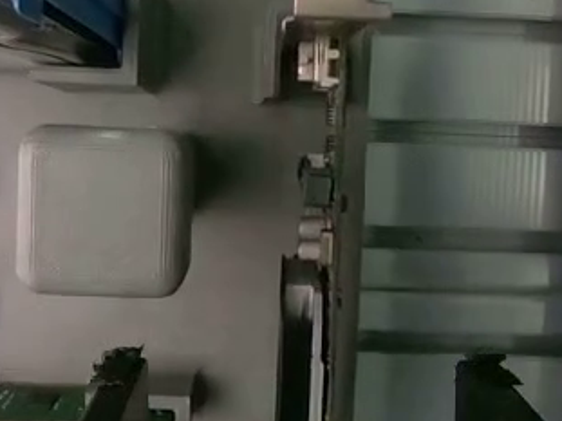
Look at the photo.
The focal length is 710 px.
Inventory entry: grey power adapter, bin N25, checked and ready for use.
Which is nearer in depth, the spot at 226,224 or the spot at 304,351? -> the spot at 304,351
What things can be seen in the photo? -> Rounded grey block, upright board with components, blue object in a grey holder, green circuit board, ribbed panel, dark gripper fingers
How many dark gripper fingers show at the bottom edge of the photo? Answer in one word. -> Two
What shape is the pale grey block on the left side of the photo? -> Square with rounded corners
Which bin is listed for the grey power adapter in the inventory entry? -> The grey power adapter is listed in bin N25.
